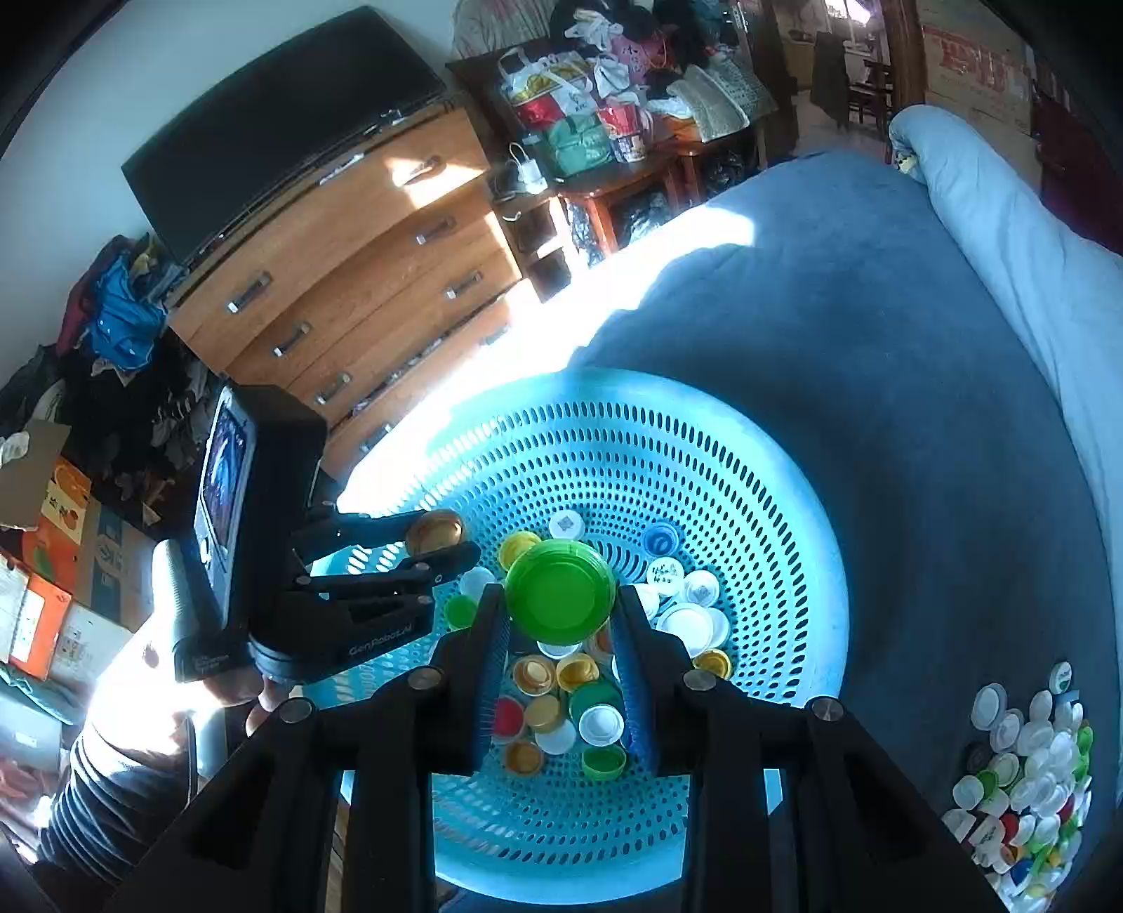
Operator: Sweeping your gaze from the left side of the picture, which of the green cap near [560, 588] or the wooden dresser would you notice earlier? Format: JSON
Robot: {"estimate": "the wooden dresser"}
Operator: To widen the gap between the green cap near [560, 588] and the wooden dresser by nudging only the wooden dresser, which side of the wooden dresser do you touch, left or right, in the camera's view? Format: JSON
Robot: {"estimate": "right"}
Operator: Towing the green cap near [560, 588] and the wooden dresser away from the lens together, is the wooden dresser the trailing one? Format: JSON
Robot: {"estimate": "no"}
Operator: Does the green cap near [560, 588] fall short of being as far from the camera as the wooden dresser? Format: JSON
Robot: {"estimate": "yes"}
